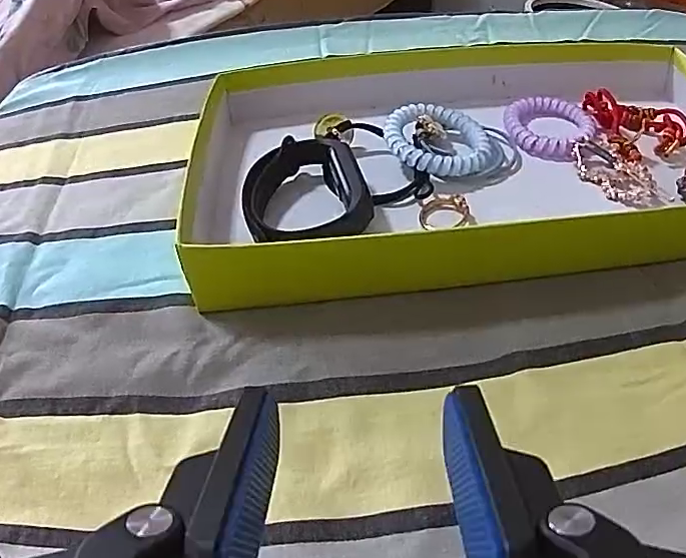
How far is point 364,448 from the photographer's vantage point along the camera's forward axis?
0.20m

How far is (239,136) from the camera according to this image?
0.33m

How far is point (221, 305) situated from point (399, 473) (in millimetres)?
97

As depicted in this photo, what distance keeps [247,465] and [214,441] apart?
0.341 feet

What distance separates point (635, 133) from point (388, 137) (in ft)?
0.47

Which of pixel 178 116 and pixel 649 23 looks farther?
pixel 649 23

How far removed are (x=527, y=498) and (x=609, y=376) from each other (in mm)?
137

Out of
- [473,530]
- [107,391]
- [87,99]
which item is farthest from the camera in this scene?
[87,99]

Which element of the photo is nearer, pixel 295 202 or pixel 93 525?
pixel 93 525

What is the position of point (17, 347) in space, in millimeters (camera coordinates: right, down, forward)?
(-136, 30, 230)

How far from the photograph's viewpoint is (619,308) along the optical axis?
226 millimetres

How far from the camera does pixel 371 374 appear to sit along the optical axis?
215 mm

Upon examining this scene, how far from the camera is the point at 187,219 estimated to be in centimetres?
23.9

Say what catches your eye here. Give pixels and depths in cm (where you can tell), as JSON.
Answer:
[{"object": "black band", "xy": [307, 196]}, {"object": "purple coil tie", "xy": [543, 120]}, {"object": "lime-green tray", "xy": [473, 261], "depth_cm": 22.9}, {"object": "striped cloth", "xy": [373, 376], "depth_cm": 21.5}, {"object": "blue coil tie", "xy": [437, 139]}, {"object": "gold chain", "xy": [619, 174]}]

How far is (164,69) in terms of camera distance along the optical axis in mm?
402

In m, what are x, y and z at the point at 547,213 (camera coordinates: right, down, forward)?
(0.092, -0.029, 0.265)

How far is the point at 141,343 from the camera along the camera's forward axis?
9.08 inches

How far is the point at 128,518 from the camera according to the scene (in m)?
0.08
